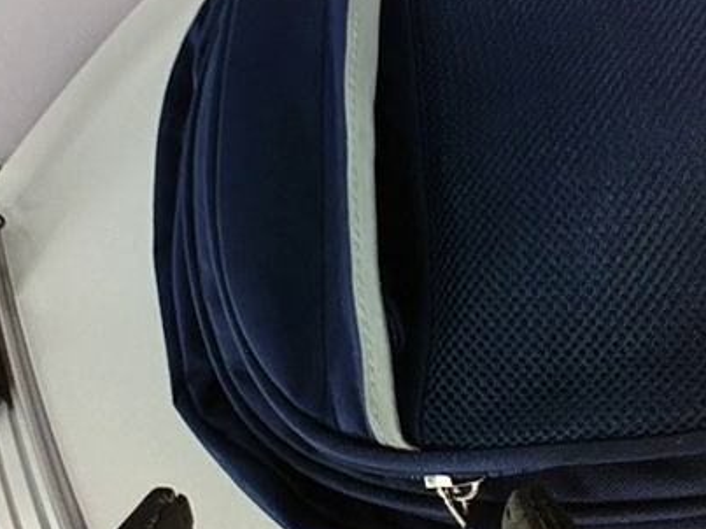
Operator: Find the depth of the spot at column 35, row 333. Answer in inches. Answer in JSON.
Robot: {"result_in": 15.8}
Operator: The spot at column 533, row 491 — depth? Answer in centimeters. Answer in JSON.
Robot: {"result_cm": 9.5}
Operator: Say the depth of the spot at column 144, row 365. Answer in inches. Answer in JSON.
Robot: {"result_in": 13.2}
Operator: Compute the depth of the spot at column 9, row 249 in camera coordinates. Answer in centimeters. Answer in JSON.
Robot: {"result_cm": 46.3}
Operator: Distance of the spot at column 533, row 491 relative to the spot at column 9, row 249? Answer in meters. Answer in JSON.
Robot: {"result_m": 0.493}
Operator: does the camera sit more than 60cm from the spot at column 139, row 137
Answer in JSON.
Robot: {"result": false}
